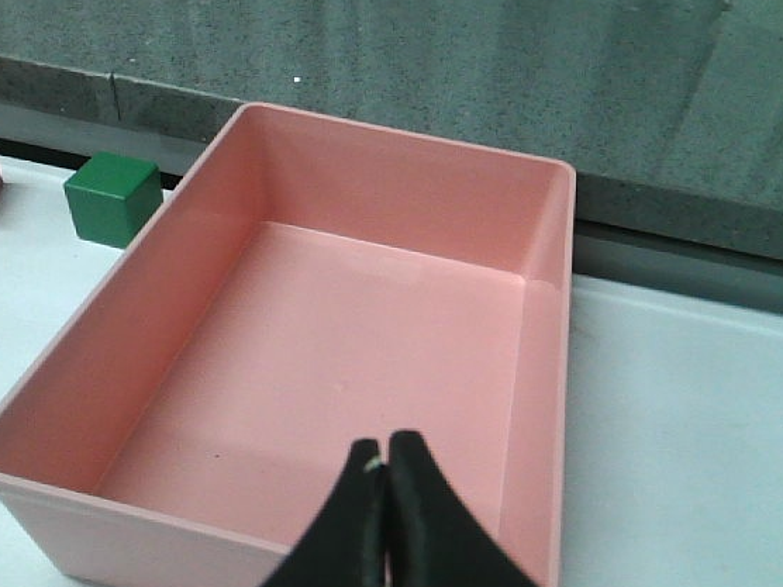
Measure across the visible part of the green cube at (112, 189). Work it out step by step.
Actual size: about 6.7 cm
Edges: (100, 243), (121, 157)
Apparent size = sqrt((121 - 100)^2 + (243 - 157)^2) = 89 px
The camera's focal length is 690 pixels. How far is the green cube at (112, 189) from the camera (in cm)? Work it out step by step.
Distance = focal length * actual size / apparent size = 690 * 6.7 / 89 = 51.9 cm
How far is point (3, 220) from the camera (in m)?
0.541
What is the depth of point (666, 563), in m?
0.385
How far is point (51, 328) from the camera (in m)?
0.467
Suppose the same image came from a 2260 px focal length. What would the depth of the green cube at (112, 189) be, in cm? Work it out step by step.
Distance = focal length * actual size / apparent size = 2260 * 6.7 / 89 = 170.1 cm
